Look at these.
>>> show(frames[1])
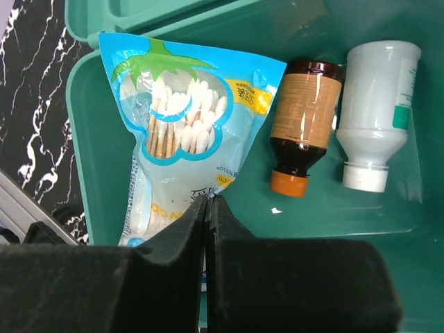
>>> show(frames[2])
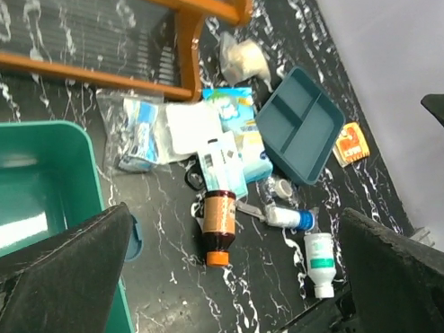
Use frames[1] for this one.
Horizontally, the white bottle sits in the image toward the right.
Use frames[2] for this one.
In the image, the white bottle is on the right.
